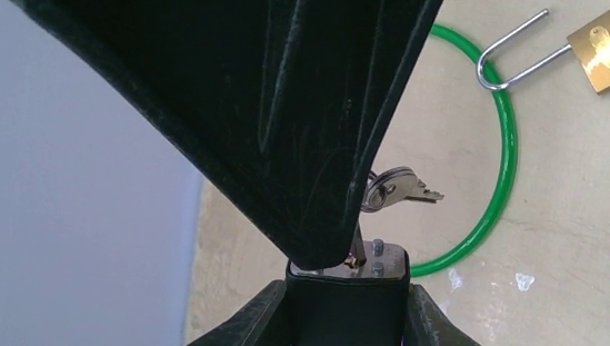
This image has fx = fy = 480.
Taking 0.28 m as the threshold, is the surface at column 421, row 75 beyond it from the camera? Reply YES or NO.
YES
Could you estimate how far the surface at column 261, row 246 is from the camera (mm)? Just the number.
659
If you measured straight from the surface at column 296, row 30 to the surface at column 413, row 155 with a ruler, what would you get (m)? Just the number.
0.430
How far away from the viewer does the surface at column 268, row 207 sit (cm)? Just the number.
9.7
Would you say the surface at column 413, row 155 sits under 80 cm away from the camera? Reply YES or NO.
YES
